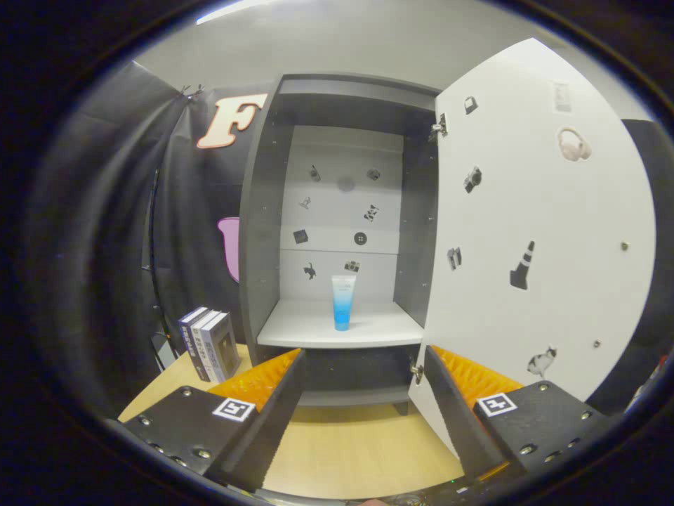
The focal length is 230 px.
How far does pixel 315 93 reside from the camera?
1.219 feet

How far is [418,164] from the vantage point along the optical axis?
20.81 inches

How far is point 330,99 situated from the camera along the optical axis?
40.7cm

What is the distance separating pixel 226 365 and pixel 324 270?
50.1 centimetres

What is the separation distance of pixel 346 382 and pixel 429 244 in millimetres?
448

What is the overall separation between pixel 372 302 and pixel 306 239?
30.1 centimetres

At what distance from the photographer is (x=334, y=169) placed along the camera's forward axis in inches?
26.13

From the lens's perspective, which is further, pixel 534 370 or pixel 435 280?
pixel 435 280

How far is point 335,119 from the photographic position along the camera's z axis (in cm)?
56.4

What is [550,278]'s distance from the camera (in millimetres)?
152

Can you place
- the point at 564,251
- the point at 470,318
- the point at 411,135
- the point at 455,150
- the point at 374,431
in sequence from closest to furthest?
the point at 564,251, the point at 470,318, the point at 455,150, the point at 374,431, the point at 411,135

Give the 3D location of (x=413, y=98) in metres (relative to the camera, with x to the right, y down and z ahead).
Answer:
(0.156, -0.406, 0.387)

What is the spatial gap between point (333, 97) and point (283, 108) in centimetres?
12.4

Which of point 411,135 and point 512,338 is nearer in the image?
point 512,338

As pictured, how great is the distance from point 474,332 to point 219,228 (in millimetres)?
850

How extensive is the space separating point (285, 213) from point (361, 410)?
0.699m

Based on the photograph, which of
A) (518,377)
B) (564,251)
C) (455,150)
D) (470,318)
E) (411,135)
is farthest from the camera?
(411,135)

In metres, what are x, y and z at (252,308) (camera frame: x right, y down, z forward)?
(-0.157, 0.114, 0.391)

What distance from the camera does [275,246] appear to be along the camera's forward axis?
59.9 centimetres

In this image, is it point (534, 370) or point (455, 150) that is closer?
point (534, 370)

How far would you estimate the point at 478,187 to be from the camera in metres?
0.275

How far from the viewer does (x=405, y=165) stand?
0.638 meters

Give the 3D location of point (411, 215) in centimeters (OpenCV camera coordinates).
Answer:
(19.2, -11.5, 57.7)
